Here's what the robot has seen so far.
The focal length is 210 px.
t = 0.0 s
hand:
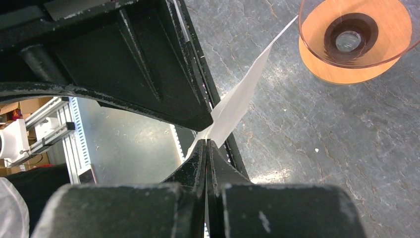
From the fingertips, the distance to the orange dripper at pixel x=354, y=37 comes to twenty-seven centimetres.
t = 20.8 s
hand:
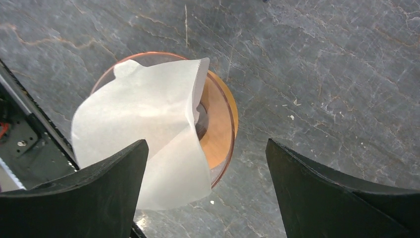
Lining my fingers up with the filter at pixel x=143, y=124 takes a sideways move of four centimetres left.
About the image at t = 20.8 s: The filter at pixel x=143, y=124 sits fourteen centimetres from the camera.
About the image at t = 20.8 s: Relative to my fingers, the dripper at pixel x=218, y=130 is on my right.
